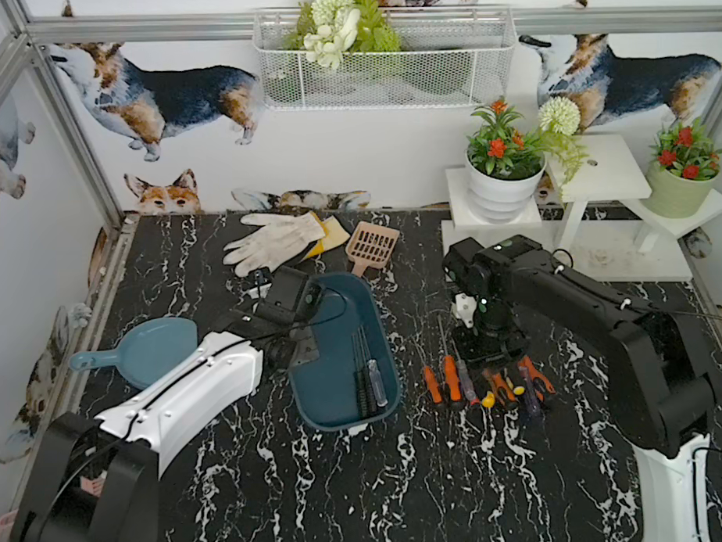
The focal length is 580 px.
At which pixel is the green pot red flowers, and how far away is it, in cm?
(684, 174), 93.9 cm
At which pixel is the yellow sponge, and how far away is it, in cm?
(333, 232), 119.2 cm
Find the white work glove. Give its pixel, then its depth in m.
(281, 235), 1.176 m
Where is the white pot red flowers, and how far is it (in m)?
(505, 164), 0.889 m
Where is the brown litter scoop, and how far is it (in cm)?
(374, 246), 118.2 cm
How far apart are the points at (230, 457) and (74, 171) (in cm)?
63.7
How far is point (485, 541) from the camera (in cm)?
82.5
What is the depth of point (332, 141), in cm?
114.1
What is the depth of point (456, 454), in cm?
90.8
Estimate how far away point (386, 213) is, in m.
1.247
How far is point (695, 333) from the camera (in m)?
0.570
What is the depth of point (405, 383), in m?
0.985
